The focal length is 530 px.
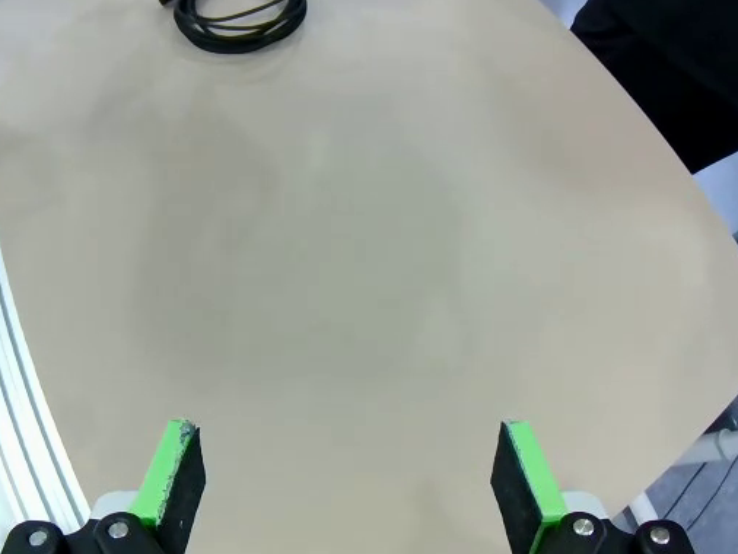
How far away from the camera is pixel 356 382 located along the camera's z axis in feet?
1.148

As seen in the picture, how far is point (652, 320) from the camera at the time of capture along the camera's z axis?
1.290 feet

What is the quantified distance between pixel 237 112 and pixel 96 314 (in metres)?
0.201

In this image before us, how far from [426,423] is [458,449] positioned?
0.029 meters

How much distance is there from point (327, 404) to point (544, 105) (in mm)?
335

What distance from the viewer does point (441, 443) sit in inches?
13.42

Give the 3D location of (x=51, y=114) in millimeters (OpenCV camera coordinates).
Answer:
(-288, -153, 406)

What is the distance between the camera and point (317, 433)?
1.098ft

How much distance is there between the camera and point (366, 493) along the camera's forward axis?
32.4cm

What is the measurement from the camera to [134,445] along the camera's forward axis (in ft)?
1.039

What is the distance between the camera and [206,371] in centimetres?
34.1

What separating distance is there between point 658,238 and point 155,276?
421 mm

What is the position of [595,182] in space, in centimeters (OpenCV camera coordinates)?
(20.2, -8.4, 43.4)

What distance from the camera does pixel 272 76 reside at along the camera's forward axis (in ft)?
1.440

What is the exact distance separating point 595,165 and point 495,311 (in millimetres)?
181

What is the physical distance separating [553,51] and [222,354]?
43.6 cm

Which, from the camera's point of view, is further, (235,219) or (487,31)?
(487,31)

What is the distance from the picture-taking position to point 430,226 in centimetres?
39.9

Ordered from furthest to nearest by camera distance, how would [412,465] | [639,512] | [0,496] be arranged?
[639,512] → [0,496] → [412,465]

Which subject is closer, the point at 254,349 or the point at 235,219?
the point at 254,349

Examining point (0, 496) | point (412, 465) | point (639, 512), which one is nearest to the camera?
point (412, 465)

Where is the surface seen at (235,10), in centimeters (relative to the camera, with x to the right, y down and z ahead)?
(-12.9, -26.8, 46.9)
